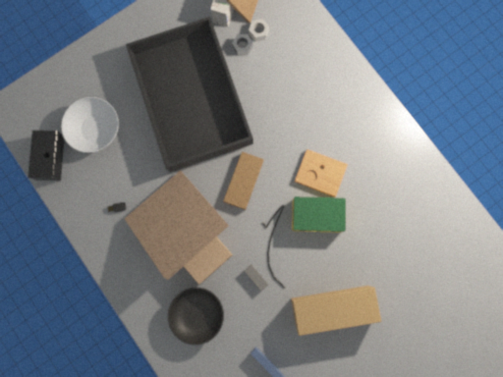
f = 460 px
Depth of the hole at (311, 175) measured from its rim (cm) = 0.4
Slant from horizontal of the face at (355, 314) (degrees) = 0
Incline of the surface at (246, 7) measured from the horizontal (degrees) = 56
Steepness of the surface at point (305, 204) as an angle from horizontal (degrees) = 0
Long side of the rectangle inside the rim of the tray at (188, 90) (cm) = 26.6
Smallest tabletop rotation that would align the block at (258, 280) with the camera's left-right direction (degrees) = 49
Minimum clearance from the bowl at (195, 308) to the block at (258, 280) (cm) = 7.2
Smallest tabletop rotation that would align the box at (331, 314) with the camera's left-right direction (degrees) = 9
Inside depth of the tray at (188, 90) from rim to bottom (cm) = 4.4
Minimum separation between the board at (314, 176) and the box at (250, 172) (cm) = 7.5
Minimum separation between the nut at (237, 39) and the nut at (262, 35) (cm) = 0.8
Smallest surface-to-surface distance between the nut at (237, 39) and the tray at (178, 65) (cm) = 2.7
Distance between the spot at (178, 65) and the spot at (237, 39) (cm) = 13.8
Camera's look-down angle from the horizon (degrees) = 82
